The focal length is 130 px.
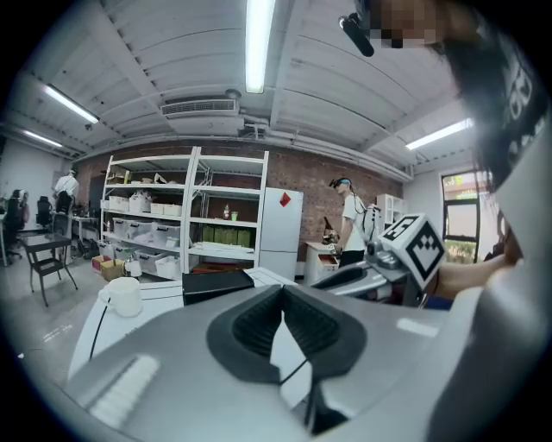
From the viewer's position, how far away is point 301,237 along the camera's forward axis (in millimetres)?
2457

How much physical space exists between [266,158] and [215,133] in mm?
1303

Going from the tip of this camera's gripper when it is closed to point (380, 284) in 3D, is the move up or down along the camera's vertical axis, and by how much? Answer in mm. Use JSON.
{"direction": "down", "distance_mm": 22}

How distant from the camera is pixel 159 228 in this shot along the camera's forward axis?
1.371 metres

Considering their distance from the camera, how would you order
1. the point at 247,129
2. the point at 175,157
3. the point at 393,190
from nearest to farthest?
the point at 175,157 < the point at 247,129 < the point at 393,190

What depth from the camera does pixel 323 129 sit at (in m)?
2.139

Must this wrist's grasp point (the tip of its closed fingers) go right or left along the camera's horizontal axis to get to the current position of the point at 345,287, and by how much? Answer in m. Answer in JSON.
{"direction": "right", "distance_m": 0.079}

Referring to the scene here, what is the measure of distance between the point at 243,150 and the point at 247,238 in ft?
5.425

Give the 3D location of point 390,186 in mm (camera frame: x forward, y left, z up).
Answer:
(2796, -3026, 907)

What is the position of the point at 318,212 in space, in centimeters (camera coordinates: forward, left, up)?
(249.3, -80.9, 15.4)

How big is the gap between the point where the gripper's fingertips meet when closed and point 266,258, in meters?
1.661

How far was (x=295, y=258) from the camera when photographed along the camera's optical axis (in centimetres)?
176.7

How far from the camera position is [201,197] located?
2.099m

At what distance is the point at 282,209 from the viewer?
5.652 ft

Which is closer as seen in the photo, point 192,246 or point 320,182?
point 192,246

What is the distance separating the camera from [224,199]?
2.162 meters

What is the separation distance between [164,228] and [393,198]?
438.3 cm

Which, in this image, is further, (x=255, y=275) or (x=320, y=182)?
(x=320, y=182)

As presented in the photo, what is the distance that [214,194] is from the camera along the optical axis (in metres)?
2.017

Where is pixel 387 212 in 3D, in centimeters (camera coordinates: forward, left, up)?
(242.2, -248.3, 17.6)

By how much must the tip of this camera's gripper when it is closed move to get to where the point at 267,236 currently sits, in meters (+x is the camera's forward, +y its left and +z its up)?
(1.587, 0.137, -0.163)

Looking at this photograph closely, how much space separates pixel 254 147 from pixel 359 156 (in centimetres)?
210.3

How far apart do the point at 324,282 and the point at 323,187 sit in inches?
101.53

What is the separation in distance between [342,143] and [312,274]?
2787mm

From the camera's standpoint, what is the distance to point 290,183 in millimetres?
2396

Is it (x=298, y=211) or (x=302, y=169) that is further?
(x=302, y=169)

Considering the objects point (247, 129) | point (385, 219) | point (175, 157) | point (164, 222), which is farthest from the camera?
point (385, 219)
